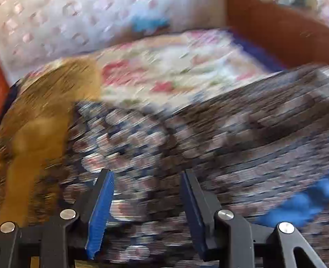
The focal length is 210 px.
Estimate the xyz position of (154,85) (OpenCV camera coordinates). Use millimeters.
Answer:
(-41, -202, 862)

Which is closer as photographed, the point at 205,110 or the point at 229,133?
the point at 229,133

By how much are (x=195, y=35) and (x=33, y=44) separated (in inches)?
56.35

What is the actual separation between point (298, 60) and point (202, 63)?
2.944 feet

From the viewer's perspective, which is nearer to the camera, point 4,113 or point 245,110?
point 245,110

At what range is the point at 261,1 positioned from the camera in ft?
4.478

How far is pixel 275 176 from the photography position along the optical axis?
20.7 centimetres

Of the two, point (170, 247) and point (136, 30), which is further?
point (136, 30)

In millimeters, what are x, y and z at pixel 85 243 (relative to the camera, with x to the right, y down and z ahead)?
(-27, 39, 63)

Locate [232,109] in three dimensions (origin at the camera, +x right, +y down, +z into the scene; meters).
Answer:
(0.090, -0.032, 0.263)

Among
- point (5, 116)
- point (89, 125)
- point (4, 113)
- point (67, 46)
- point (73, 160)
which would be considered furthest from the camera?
point (67, 46)

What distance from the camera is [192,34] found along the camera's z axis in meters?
1.284

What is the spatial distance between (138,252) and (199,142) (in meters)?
0.126

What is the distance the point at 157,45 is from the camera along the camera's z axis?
1.185 m

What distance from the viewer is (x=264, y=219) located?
0.171m

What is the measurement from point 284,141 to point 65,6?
189.0 cm

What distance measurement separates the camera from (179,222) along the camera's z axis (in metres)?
0.179

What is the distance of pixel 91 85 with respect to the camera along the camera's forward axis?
0.252 m

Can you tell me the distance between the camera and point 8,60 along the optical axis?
1.486m

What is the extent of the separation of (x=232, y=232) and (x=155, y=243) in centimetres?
12.3

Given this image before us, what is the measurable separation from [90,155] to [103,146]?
1.8 centimetres

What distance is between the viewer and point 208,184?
0.653 ft

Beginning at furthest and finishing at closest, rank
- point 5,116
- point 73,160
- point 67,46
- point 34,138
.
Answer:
point 67,46
point 5,116
point 34,138
point 73,160
